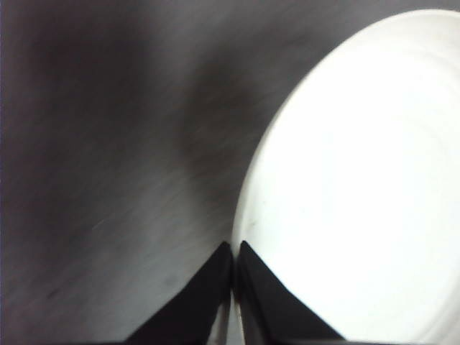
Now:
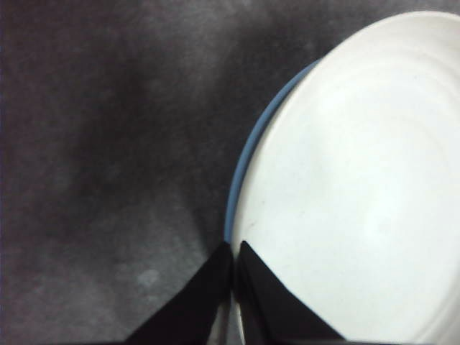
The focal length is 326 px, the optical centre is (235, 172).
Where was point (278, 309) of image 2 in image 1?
on the gripper
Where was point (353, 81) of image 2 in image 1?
out of view
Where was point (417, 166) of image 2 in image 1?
out of view
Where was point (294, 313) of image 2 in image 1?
on the gripper
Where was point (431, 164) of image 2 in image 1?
out of view
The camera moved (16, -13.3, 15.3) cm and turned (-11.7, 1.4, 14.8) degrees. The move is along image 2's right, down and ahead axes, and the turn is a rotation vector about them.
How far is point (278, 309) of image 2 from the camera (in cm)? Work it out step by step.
Match in image 1: it moves with the camera, so can't triangulate
Depth by eye ≈ 7.7 cm
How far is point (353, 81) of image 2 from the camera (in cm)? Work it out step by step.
Match in image 1: out of view, so can't triangulate
Depth by eye ≈ 14.5 cm
